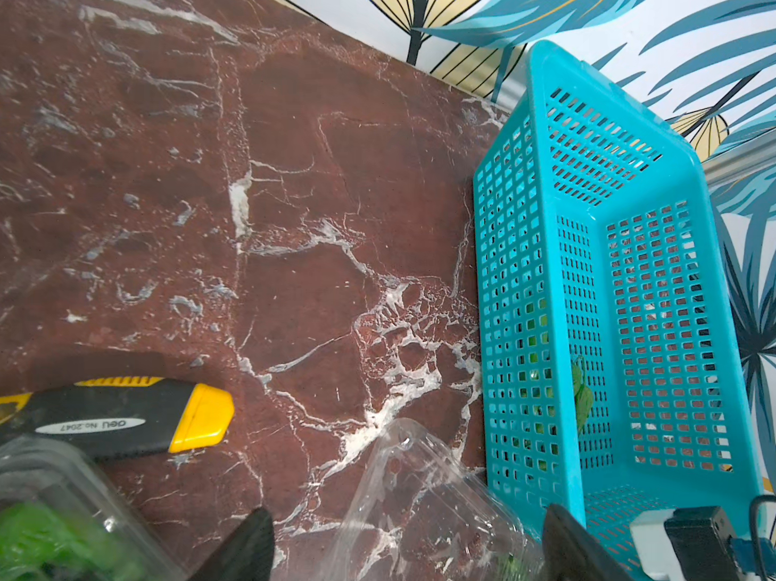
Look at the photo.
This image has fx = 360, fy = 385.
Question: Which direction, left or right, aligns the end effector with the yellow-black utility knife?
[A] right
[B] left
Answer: [B]

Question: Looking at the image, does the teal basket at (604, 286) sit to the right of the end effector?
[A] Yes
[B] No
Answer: [A]

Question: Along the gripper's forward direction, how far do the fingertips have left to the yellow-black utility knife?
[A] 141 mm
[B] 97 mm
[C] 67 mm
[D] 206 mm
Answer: [C]

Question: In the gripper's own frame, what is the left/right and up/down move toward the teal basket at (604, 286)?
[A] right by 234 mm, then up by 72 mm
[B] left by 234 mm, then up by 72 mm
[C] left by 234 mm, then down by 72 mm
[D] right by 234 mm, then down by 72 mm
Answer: [D]

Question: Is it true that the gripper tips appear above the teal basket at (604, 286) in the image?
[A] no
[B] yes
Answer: [A]

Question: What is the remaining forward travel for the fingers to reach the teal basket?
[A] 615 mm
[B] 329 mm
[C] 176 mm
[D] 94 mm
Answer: [B]

